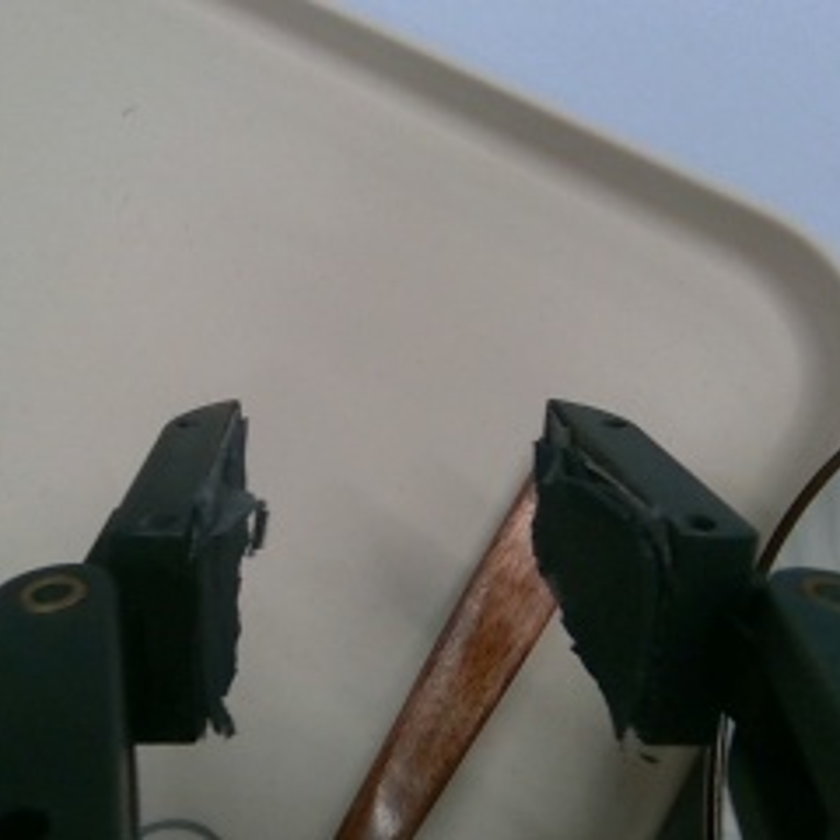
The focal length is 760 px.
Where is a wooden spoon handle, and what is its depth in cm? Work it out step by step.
Location: (505, 603)
Endpoints: (431, 659), (499, 695)
Apparent size = sqrt((499 - 431)^2 + (695 - 659)^2) = 77 px
Real size: about 1.3 cm
Depth = focal length * real size / apparent size = 760 * 1.3 / 77 = 12.8 cm
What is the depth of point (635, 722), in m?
0.07
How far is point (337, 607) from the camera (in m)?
0.14
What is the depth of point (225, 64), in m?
0.20
